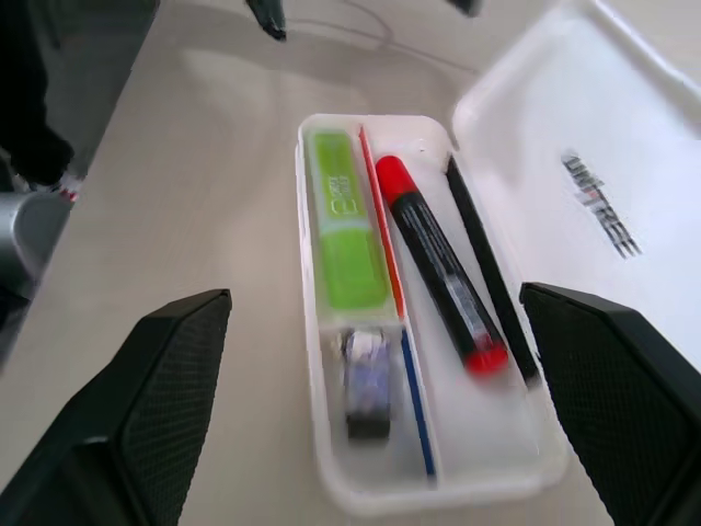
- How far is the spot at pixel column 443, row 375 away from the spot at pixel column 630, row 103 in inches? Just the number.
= 6
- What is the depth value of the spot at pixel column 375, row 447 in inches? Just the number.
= 7
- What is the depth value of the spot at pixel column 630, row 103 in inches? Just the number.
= 8
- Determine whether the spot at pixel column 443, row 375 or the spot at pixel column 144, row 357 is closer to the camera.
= spot at pixel column 144, row 357
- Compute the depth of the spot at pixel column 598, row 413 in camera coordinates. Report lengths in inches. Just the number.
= 3
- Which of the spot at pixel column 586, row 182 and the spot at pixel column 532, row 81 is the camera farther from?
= spot at pixel column 532, row 81
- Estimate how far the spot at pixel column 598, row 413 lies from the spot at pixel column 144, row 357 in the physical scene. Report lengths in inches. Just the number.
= 3
